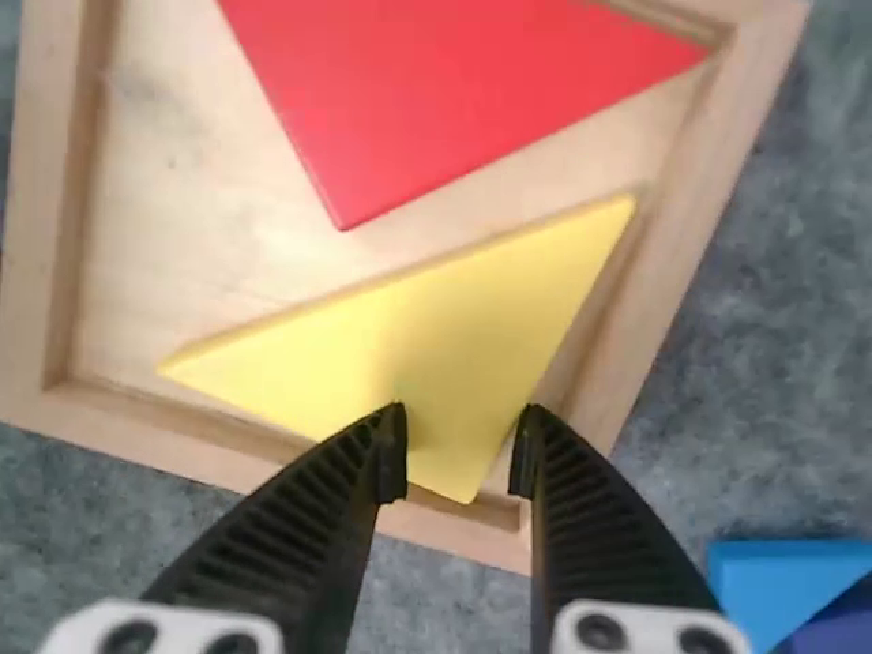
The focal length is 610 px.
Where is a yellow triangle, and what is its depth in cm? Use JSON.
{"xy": [436, 342], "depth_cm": 12.2}
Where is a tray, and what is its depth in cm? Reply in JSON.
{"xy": [33, 205], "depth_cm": 11.9}
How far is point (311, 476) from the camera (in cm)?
10.0
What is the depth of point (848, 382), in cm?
12.3
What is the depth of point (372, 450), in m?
0.108
